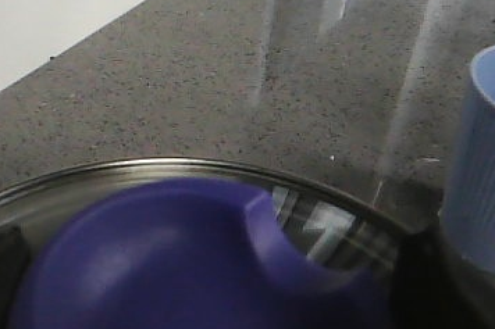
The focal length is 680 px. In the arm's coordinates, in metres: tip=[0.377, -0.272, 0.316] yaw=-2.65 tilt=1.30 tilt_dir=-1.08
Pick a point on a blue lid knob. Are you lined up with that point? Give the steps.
Blue lid knob: at (196, 318)
Where the gripper would land if lowered straight down: (214, 292)
Error right in the picture ≈ -0.004 m
Error up in the picture ≈ -0.005 m
Picture right, in the arm's axes = (cos(yaw), sin(yaw)) = (cos(-2.65), sin(-2.65)) = (-0.882, -0.472)
Picture up, in the arm's axes = (-sin(yaw), cos(yaw)) = (0.472, -0.882)
Move = error right × picture right + error up × picture up = -0.004 × (-0.882, -0.472) + (-0.005) × (0.472, -0.882) = (0.001, 0.006) m
Target = tip + move = (0.377, -0.272) + (0.001, 0.006) = (0.378, -0.266) m
Length of the move = √(0.001² + 0.006²) = 0.006 m
Lined up (within 0.02 m)? 0.006 < 0.02, so yes
